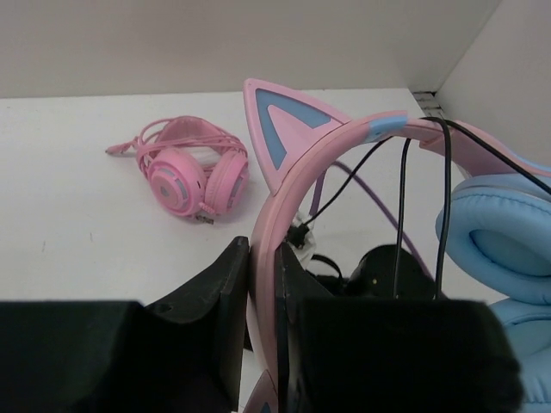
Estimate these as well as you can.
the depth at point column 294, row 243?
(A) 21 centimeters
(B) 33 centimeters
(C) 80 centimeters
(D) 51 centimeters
B
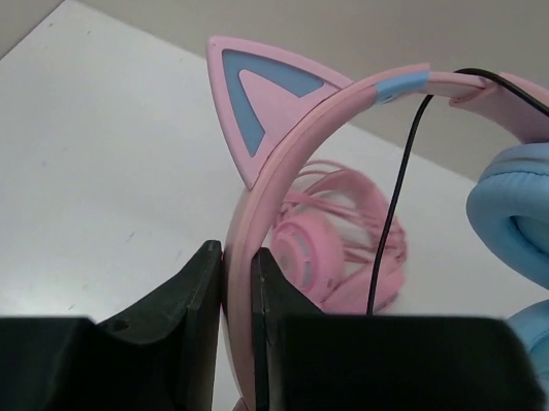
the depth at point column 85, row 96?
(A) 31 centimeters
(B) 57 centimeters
B
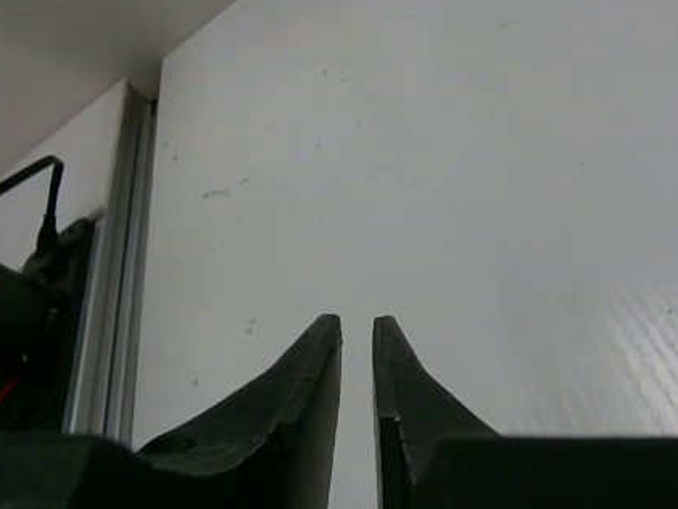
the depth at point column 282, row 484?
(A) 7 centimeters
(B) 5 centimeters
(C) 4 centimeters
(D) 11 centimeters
A
